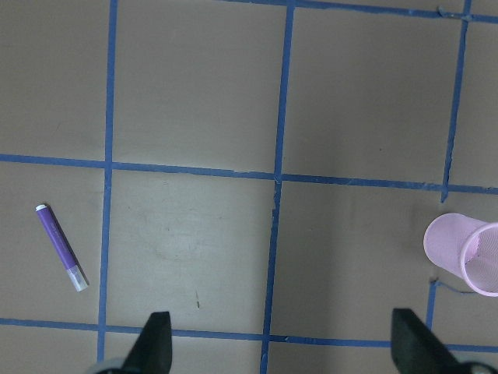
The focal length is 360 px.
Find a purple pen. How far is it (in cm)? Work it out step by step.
Pixel: (45, 216)
Edges: (40, 205), (83, 289)
Size in pixels = √((83 - 40)² + (289 - 205)²) = 94 px
Physical size ≈ 13.4 cm
Depth = focal length × physical size / size in pixels = 360 × 13.4 / 94 = 51.3 cm
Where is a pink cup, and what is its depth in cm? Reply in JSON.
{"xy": [461, 243], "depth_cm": 43.4}
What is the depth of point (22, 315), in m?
0.526
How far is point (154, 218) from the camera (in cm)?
51.6
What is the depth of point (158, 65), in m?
0.497
